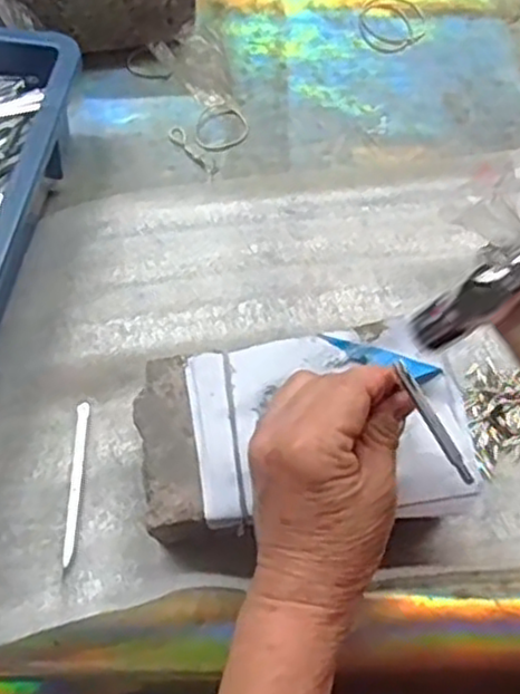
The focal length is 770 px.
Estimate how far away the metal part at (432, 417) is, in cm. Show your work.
Endpoints: (396, 364), (471, 485)
Physical size ≈ 6.1 cm
Apparent size = √((471 − 396)² + (485 − 364)²) = 142 px
Distance = focal length × physical size ÷ apparent size = 770 × 6.1 ÷ 142 = 33.1 cm
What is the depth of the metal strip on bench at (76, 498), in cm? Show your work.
Endpoints: (85, 401), (67, 571)
Physical size ≈ 9.4 cm
Apparent size = √((85 − 67)² + (571 − 401)²) = 171 px
Distance = focal length × physical size ÷ apparent size = 770 × 9.4 ÷ 171 = 42.3 cm
